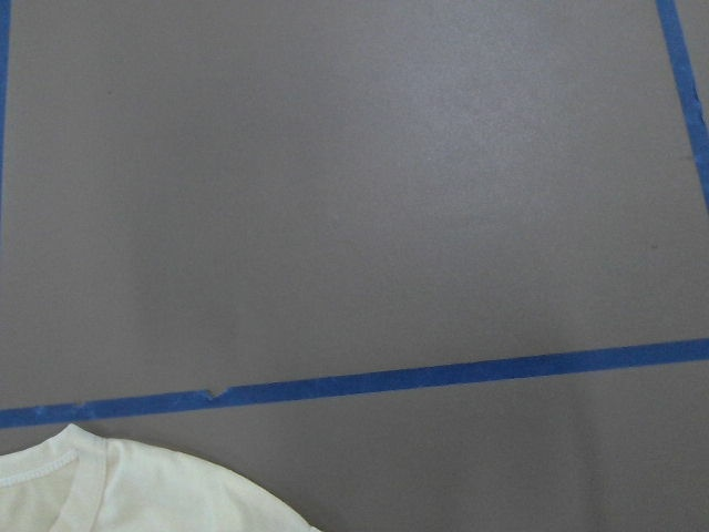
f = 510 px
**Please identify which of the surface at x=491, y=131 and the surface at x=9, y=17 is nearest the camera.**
surface at x=491, y=131

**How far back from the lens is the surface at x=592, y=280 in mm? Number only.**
256

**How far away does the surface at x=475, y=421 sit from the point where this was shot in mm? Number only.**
250

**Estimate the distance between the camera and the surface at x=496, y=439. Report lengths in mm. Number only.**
247

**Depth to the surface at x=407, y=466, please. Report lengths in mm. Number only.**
250

